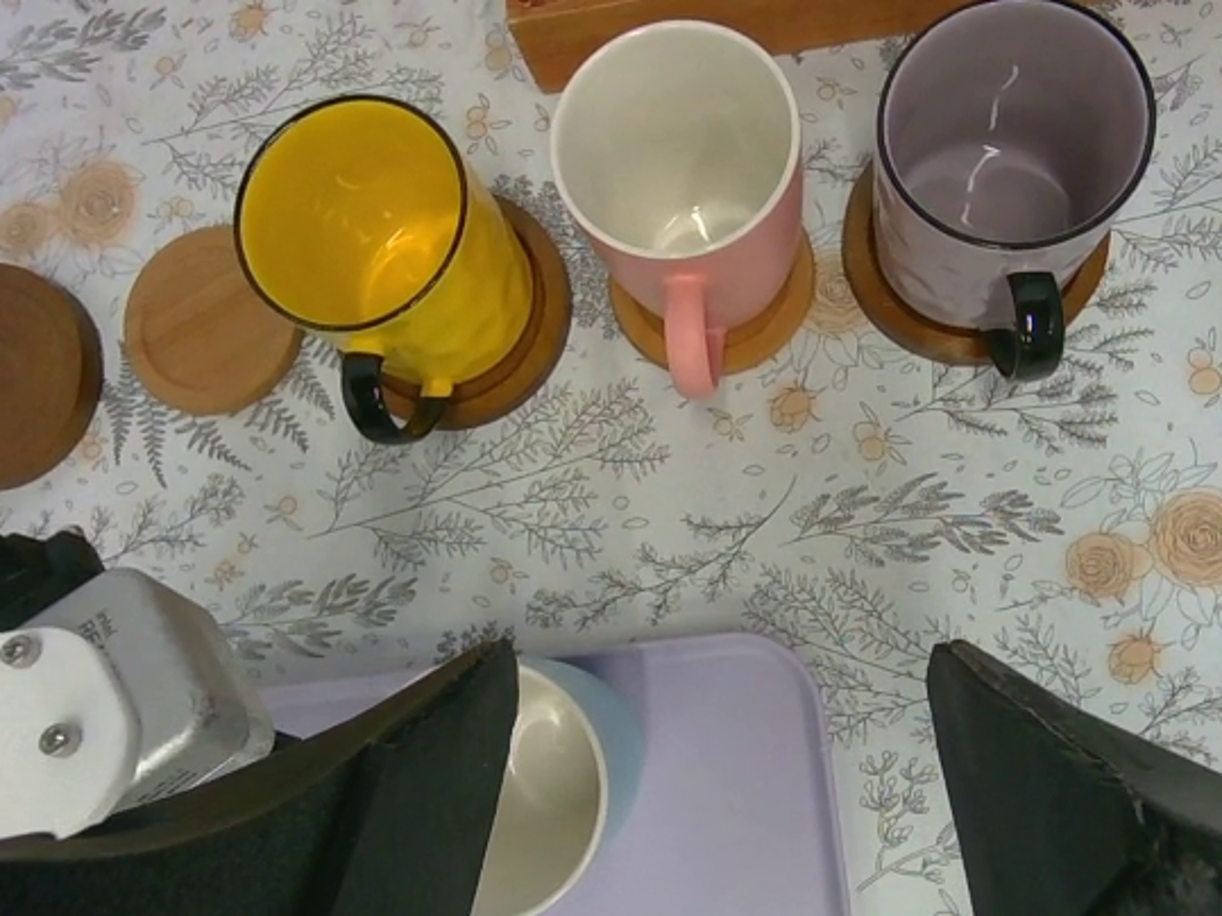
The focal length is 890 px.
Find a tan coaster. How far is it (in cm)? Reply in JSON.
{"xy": [46, 338], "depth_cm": 41.6}
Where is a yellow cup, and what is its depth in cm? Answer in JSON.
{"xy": [372, 236], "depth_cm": 37.6}
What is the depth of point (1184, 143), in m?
0.37
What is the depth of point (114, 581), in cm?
15.9
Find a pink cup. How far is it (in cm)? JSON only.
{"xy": [676, 123], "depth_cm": 32.8}
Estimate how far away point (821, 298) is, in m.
0.39
